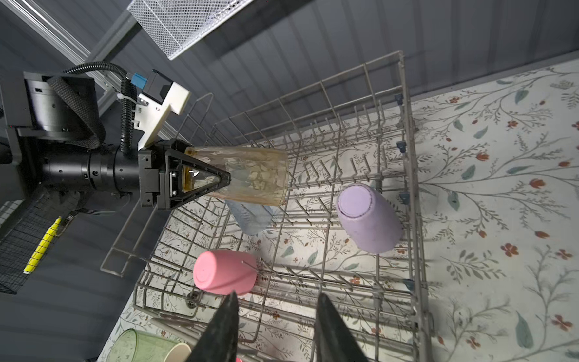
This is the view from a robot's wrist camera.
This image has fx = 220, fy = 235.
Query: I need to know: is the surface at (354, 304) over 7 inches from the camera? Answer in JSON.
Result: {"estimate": true}
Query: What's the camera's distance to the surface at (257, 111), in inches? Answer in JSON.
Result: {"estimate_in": 28.2}
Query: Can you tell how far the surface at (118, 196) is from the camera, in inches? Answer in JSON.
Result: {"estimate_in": 10.4}
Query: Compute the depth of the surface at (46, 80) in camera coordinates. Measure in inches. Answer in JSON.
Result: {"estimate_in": 8.0}
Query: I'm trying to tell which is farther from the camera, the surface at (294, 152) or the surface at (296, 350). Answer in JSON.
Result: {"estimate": "surface at (294, 152)"}
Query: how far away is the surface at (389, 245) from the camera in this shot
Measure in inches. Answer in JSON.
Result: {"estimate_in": 13.0}
